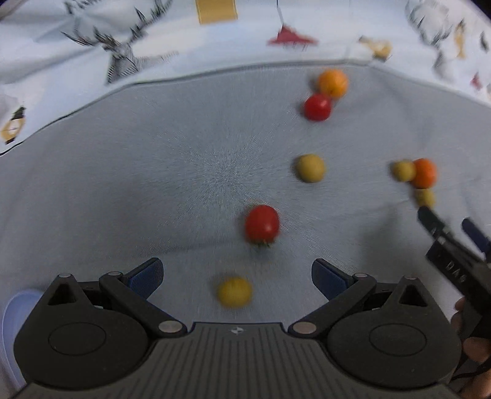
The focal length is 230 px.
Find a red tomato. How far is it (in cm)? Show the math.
Pixel: (262, 224)
Endpoints: (262, 204), (262, 245)
Size in the image = 245 − 204 = 41 px
Physical size ≈ 3.3 cm
Depth = focal length × physical size ÷ size in the image = 230 × 3.3 ÷ 41 = 18.5 cm
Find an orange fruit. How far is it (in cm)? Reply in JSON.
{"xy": [332, 83], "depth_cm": 21.2}
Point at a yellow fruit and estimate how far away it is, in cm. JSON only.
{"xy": [234, 291], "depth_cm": 16.9}
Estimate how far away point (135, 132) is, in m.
0.22
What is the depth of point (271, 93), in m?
0.23
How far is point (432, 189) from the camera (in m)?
0.21
